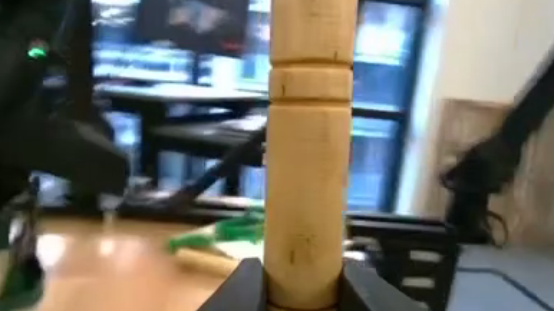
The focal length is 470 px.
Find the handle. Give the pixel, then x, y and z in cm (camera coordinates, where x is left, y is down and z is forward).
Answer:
[310, 136], at (-0.6, -0.3, 8.9)

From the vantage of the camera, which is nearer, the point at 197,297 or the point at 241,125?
the point at 197,297

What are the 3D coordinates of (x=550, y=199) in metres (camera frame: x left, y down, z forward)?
(-1.841, 0.305, 3.198)

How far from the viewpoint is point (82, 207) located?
67.5 cm

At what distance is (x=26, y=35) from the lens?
9.30 inches

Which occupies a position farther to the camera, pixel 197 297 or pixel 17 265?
pixel 197 297

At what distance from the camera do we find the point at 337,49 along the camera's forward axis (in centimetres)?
8.8

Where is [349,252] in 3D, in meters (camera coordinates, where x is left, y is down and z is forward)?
(-0.102, 0.139, 0.655)

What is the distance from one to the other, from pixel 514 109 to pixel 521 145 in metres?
0.05

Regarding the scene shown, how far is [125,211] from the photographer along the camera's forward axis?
688 millimetres

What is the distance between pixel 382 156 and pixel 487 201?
251.1cm

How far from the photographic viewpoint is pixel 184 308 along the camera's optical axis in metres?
0.45

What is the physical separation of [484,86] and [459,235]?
260.8 centimetres

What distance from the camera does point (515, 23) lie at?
2.98 meters

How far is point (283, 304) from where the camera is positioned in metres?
0.09

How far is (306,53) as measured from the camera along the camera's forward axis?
0.09 meters
